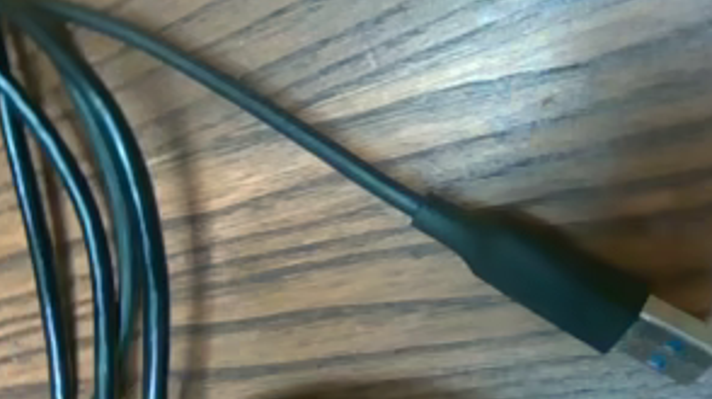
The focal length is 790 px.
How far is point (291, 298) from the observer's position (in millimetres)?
153

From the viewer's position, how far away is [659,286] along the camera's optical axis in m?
0.13

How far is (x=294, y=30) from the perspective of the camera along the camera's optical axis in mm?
143

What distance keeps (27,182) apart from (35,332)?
35 mm

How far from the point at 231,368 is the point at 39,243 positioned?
5.0cm

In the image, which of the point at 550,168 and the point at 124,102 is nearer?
the point at 550,168

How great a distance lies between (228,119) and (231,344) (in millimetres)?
45

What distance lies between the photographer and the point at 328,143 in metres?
0.14

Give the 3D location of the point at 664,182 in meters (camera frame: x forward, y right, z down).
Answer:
(0.127, 0.048, -0.003)

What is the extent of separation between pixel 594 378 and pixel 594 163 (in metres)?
0.04

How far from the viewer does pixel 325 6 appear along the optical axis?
0.14m

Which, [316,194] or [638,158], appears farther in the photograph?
[316,194]

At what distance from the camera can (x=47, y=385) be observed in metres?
0.18

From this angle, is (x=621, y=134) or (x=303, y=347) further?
(x=303, y=347)

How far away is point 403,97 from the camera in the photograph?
0.455 ft

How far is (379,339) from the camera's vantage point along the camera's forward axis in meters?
0.15

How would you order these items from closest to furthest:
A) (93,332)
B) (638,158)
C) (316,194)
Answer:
1. (638,158)
2. (316,194)
3. (93,332)

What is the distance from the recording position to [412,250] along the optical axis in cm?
14.3

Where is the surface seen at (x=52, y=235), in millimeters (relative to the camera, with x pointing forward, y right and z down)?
(171, -67, 8)

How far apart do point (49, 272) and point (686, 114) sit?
0.13 m

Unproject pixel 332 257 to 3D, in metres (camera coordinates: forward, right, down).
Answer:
(0.148, -0.005, 0.011)

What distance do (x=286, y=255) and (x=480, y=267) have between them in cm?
3.8

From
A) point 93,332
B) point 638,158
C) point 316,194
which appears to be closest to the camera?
point 638,158
